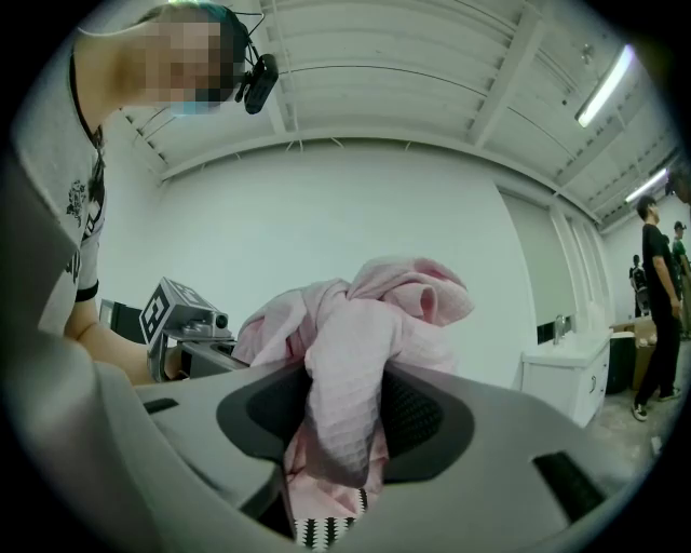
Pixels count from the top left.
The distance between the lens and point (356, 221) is 1.22 metres.
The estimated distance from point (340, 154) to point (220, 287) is 1.64 metres.
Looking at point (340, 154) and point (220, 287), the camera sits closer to point (220, 287).
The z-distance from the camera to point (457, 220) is 1.19 metres.
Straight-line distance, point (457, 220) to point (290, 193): 1.45 metres.
